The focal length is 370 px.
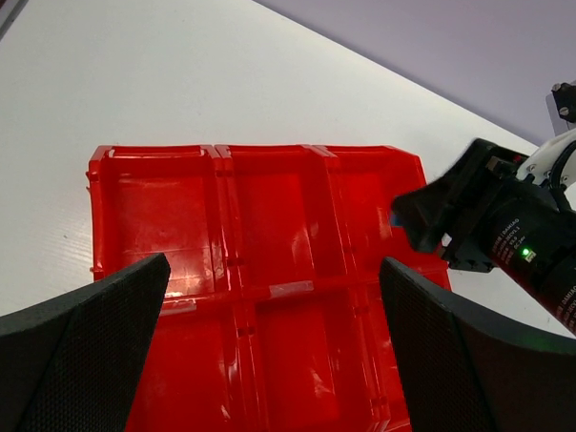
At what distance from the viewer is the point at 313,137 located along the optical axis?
1.661 feet

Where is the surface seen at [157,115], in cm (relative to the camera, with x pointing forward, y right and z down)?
(44.7, -15.7, -12.0)

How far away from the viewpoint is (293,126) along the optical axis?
501mm

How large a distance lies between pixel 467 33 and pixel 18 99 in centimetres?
55.5

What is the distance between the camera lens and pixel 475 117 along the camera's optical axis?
612 millimetres

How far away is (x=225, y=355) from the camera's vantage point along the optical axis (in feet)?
1.282

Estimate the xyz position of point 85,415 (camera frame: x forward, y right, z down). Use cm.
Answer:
(9.1, -5.0, 4.9)

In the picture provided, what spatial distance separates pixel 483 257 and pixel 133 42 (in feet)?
1.509

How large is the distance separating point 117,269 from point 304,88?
1.113 ft

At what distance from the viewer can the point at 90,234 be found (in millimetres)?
391

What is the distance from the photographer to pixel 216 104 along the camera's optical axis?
47.4 cm

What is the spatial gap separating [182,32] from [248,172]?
0.211 metres

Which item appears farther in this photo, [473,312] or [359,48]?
[359,48]

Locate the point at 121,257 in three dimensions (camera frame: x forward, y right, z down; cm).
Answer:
(38.9, -17.4, 4.3)

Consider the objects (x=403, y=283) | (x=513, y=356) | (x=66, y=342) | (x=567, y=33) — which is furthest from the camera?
(x=567, y=33)

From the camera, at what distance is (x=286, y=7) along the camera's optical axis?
1.744 ft

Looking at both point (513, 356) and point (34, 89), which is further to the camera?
point (34, 89)

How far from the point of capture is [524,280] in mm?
243

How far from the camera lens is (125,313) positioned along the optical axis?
0.112m

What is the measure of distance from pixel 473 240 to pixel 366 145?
279mm

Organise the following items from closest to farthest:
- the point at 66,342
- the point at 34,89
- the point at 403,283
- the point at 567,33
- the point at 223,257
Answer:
the point at 66,342 → the point at 403,283 → the point at 223,257 → the point at 34,89 → the point at 567,33

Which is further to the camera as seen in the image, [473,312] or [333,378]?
[333,378]

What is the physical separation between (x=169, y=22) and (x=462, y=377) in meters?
0.532
